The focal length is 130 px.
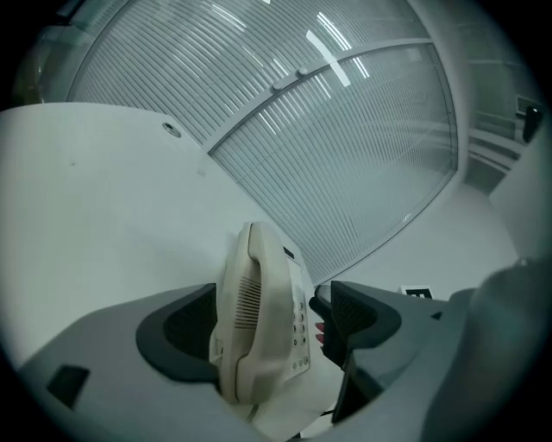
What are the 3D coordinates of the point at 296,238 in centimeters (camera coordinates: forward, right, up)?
(69.0, 10.9, -9.7)

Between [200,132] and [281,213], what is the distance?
46.9 cm

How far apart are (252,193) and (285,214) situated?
18.0 cm

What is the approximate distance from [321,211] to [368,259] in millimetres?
615

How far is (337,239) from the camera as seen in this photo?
2.392ft

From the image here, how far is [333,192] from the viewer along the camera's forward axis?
57.5 cm

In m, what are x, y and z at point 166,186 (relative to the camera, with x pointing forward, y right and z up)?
(0.180, -0.186, 0.059)

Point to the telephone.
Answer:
[260,320]

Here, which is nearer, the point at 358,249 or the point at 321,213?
the point at 321,213

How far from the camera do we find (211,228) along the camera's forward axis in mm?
229

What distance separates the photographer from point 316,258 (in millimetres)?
788

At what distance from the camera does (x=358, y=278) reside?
0.808m

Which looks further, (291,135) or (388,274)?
(388,274)

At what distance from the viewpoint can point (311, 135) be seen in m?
0.441

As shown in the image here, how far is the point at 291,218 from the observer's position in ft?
2.049

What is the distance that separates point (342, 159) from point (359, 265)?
77.3cm

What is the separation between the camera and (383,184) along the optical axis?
573mm

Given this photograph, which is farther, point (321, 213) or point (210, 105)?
point (321, 213)
